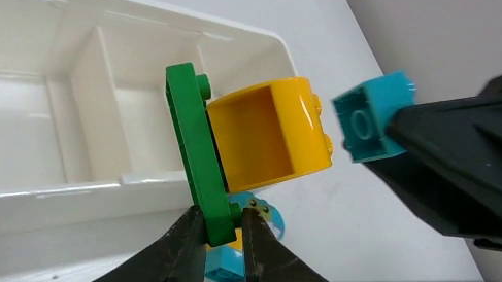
- width (the yellow lego @ (270,140)) (inches): 1.4
- the yellow lego @ (270,140) camera distance (inches): 5.2
- the green lego @ (188,90) z distance from camera (inches): 5.4
